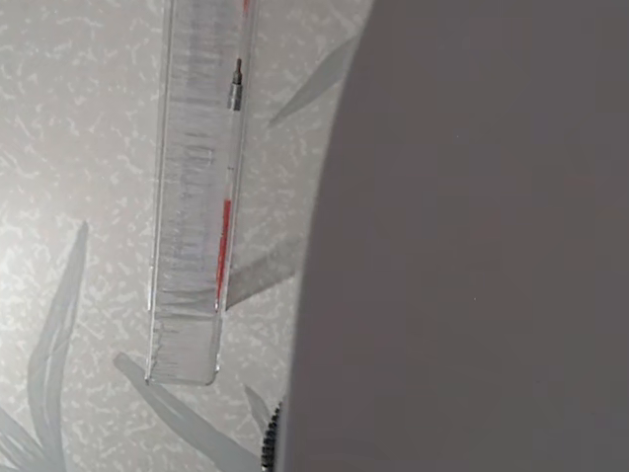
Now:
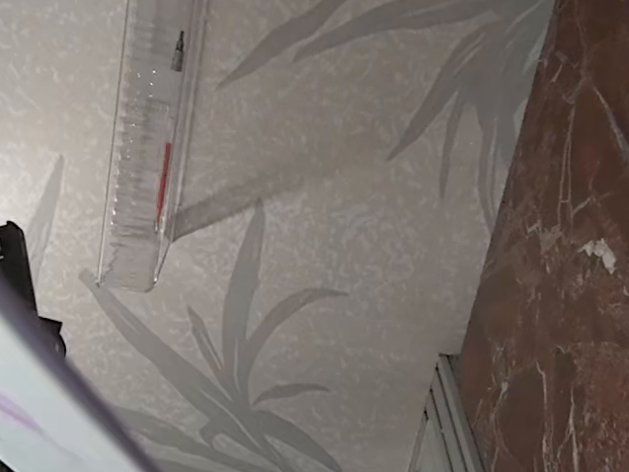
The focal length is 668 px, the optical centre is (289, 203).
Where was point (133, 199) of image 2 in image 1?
[177, 270]
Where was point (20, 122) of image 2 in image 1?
[32, 187]
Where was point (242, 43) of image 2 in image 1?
[297, 69]
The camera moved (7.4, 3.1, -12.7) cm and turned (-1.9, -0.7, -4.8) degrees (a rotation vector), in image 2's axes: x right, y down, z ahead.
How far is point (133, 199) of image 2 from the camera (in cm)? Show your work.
In image 1: (177, 270)
Lens distortion: small
Without the rotation = (177, 270) rotated by (1.9, 0.7, 4.8) degrees = (181, 238)
Disparity in x = 181 - 133 = 48 px
Pixels from centre = 181 - 289 = -108 px
Depth = (focal length * move right - pixels from centre * move ahead) / disparity = (668 * 7.4 - (-108) * (-12.7)) / 48 = (4943.2 - 1371.6) / 48 = 3571.6 / 48 = 74.4 cm
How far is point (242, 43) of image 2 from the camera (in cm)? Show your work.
In image 1: (297, 69)
Lens distortion: small, but non-square pixels can throw off triangulation
Depth ≈ 70.3 cm
